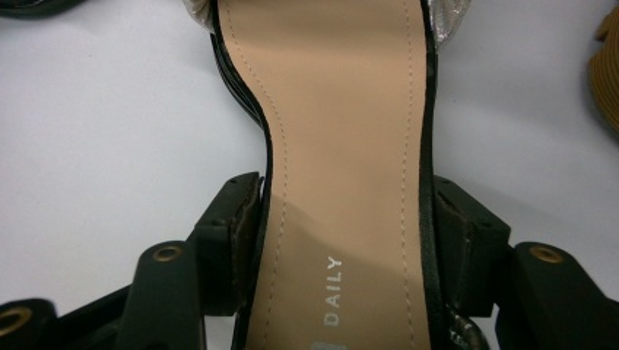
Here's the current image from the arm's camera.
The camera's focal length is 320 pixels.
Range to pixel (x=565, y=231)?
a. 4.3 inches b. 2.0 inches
a
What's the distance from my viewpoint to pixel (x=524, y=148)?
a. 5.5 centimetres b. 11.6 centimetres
b
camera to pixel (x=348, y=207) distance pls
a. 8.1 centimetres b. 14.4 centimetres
a
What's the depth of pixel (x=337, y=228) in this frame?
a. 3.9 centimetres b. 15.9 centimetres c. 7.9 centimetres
c
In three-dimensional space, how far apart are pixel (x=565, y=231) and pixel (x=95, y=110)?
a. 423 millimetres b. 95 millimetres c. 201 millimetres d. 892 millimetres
c
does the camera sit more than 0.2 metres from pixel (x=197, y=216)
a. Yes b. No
b
